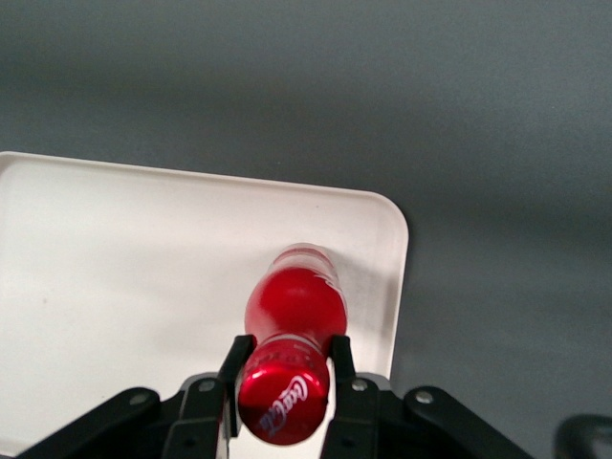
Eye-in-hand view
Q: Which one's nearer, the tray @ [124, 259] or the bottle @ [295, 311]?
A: The bottle.
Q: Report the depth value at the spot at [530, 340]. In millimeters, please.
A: ~282 millimeters.
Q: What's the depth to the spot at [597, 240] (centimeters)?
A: ~27.6 centimeters.
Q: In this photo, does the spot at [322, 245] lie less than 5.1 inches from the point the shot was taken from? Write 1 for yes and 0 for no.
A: 0
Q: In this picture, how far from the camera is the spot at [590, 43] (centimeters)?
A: ~27.5 centimeters.
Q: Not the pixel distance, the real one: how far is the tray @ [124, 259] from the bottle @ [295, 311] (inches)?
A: ~8.9 inches.
